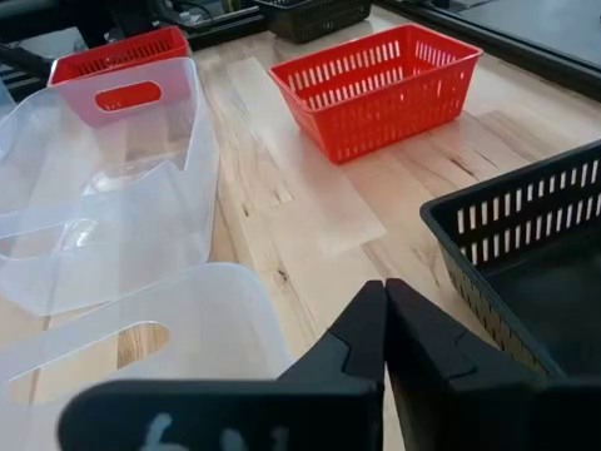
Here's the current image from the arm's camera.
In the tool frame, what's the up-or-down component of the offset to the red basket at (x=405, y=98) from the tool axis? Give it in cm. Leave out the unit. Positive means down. -3.9
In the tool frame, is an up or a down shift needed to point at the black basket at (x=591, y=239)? down
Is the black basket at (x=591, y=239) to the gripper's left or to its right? right
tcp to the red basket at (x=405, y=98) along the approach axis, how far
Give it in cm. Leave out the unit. 23.9
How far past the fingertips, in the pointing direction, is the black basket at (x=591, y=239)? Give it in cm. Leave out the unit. 12.3
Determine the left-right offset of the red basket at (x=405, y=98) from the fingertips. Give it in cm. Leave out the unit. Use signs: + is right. 3.9
